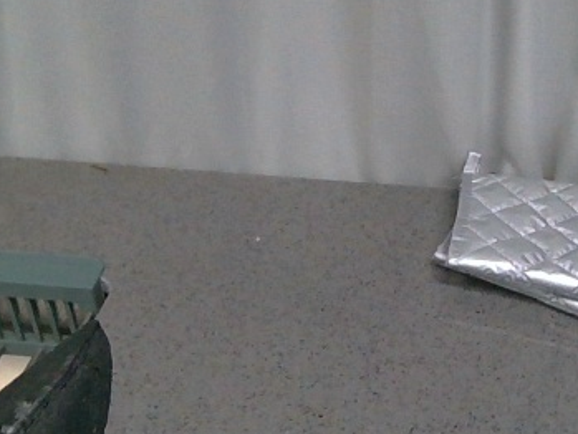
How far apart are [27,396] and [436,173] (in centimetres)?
59.5

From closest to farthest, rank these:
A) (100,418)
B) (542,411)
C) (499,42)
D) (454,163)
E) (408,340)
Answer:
1. (100,418)
2. (542,411)
3. (408,340)
4. (499,42)
5. (454,163)

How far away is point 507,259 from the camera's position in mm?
503

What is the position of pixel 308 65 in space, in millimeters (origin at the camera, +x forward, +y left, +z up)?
(606, -19, 139)

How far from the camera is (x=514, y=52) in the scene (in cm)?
57.6

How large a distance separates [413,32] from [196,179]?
253mm

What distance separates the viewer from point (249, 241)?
0.580 m

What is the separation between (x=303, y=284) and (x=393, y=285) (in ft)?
0.236

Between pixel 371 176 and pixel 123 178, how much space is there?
0.813 ft

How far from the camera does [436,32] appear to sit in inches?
22.45

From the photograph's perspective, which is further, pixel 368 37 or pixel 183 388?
pixel 368 37

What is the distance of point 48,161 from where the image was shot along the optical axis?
69.6 cm

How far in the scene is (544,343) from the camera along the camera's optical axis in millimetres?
476

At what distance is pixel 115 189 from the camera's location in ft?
2.134

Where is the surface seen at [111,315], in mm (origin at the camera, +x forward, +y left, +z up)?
(507, 134, -75)

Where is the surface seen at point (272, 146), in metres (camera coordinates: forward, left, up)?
(0.658, 0.016, 0.070)

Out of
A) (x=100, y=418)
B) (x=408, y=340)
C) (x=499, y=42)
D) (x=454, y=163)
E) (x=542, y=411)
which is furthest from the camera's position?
(x=454, y=163)

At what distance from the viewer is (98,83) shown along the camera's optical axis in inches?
25.61

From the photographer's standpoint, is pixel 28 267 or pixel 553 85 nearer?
pixel 28 267

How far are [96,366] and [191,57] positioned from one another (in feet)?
1.830

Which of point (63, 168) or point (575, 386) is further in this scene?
point (63, 168)

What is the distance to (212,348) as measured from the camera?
0.473 meters
